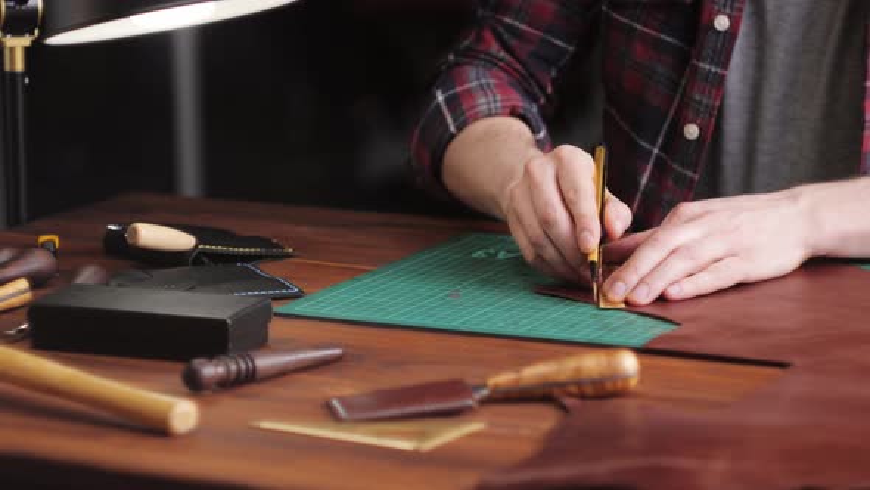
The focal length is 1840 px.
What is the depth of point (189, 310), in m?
1.288
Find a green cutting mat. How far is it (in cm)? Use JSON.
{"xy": [474, 298], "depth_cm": 144.2}
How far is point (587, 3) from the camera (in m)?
1.984
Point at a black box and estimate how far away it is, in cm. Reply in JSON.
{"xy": [149, 321], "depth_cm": 128.3}
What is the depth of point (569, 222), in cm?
148.4
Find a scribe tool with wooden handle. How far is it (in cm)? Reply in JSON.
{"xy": [499, 387], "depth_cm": 120.6}
